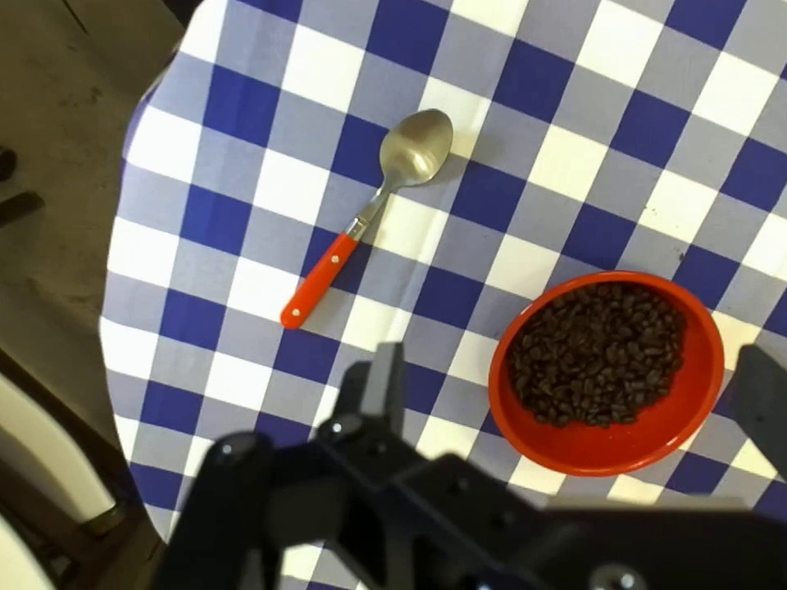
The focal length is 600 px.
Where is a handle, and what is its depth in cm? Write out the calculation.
Position in the image: (311, 289)
Edge pixels: (285, 326), (350, 236)
Apparent span = √((350 − 285)² + (326 − 236)²) = 111 px
Physical span ≈ 8.4 cm
Depth = focal length × physical span / apparent span = 600 × 8.4 / 111 = 45.4 cm
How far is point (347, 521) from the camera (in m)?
0.115
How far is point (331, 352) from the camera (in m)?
0.467
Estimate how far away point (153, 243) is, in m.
0.428
